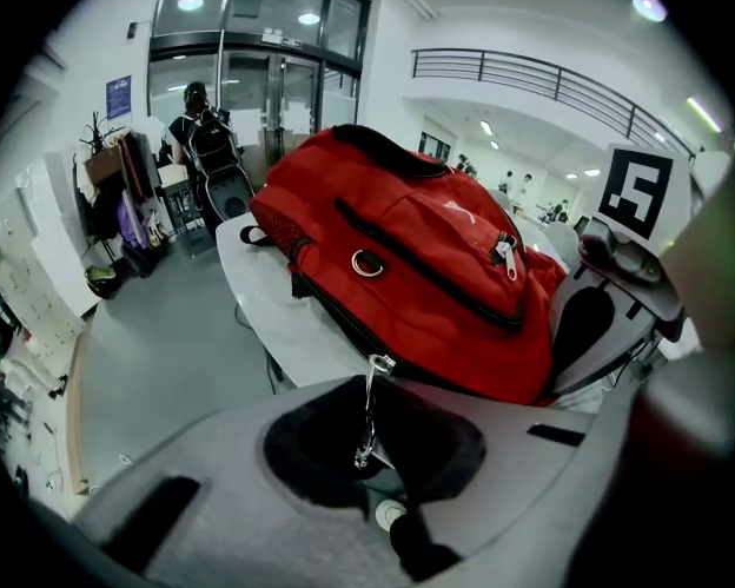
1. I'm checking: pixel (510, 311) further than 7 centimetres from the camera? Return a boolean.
True
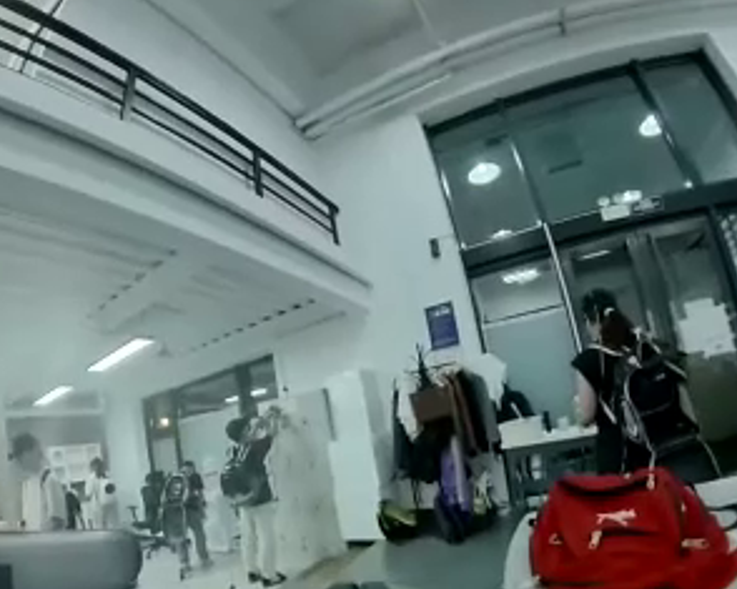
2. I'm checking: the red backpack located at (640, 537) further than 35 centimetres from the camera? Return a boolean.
True
